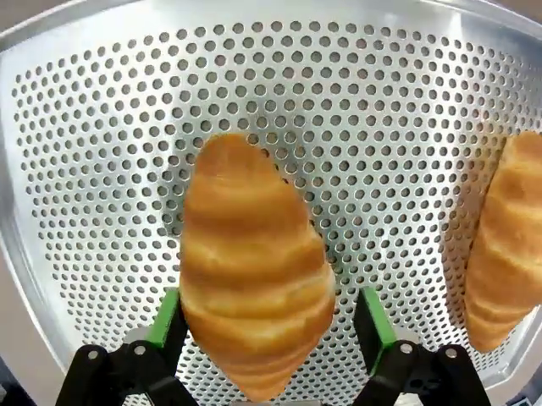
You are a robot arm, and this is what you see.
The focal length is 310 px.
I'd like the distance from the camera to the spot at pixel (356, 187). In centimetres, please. 14.0
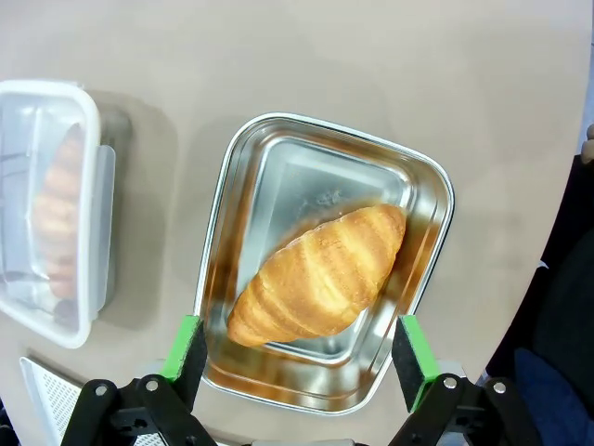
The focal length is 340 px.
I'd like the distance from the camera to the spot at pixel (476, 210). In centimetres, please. 22.6
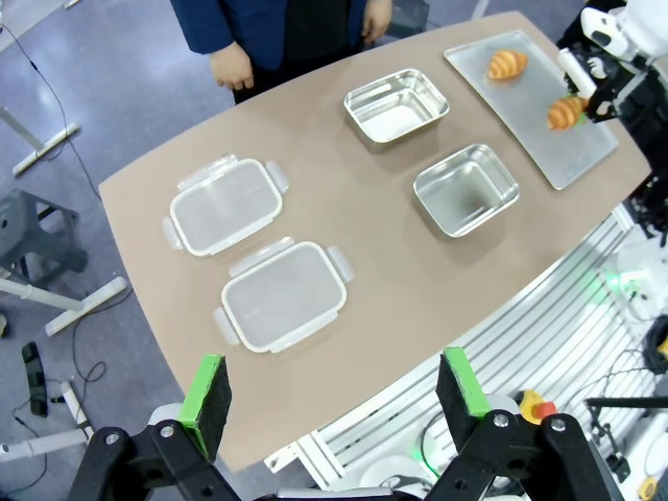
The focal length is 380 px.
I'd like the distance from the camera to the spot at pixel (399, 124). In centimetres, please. 71.5
